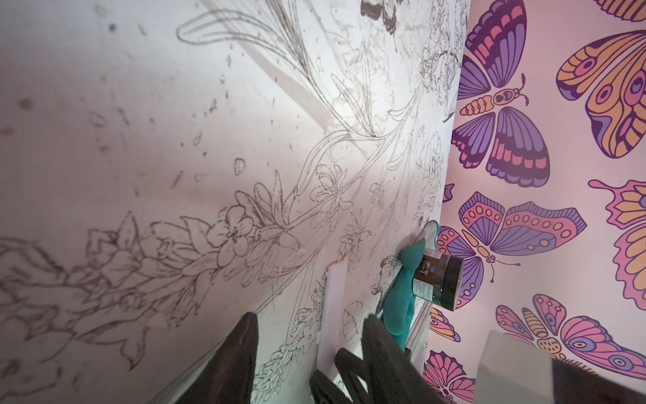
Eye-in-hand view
What depth does the camera see the surface at <291, 203> at?
A: 12.0 centimetres B: 7.4 centimetres
A: 12.0 centimetres
What depth does the camera see the surface at <263, 321> at?
A: 53.4 centimetres B: 11.6 centimetres C: 24.9 centimetres
B: 11.6 centimetres
What depth does the camera see the surface at <465, 193> at?
A: 47.4 centimetres B: 22.6 centimetres C: 10.8 centimetres
A: 47.4 centimetres
What depth does the camera see the surface at <557, 67> at?
A: 24.1 centimetres B: 36.9 centimetres
B: 36.9 centimetres
What depth does the camera see the surface at <185, 33> at?
A: 13.3 centimetres B: 7.1 centimetres
B: 7.1 centimetres
What depth does the camera see the surface at <281, 192> at?
A: 8.0 centimetres B: 11.3 centimetres C: 5.6 centimetres
B: 11.3 centimetres
What depth does the camera see the surface at <162, 205> at?
A: 10.6 centimetres B: 7.3 centimetres
B: 7.3 centimetres
